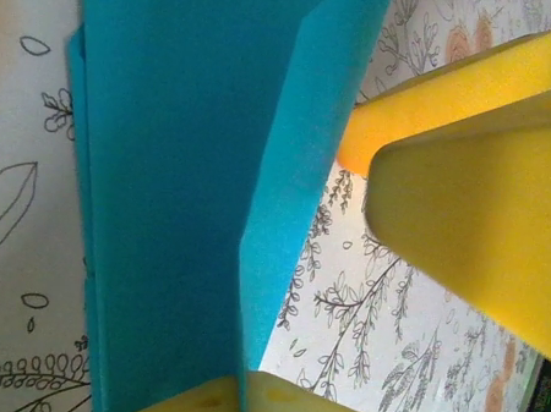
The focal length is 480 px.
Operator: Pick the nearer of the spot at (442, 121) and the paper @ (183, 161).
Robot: The paper @ (183, 161).
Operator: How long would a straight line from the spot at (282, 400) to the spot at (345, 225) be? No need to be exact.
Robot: 3 in.
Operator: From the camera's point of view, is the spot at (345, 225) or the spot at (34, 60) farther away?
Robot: The spot at (345, 225).
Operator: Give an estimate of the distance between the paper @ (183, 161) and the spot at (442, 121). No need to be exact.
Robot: 3 in.
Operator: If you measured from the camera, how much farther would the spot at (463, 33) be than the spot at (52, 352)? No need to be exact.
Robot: 6 in.
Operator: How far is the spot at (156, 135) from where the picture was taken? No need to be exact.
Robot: 3 in.
